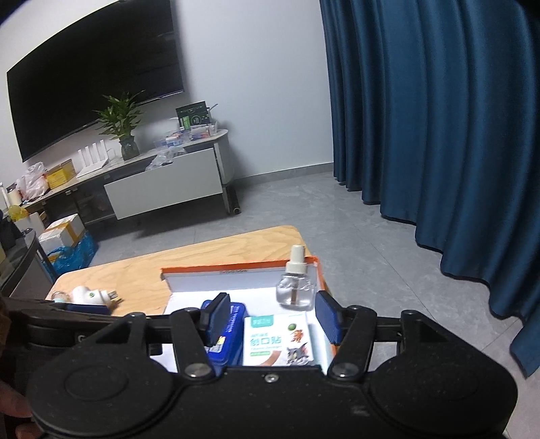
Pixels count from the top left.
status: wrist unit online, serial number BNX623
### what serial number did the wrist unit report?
The wrist unit reported serial number BNX623.

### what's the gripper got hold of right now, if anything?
nothing visible

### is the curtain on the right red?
No, it's dark blue.

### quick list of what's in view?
table, red-rimmed white tray, clear bottle, blue item, white printed box, cabinet, plant, TV, curtain

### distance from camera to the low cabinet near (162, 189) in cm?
I'd say 113.3 centimetres.

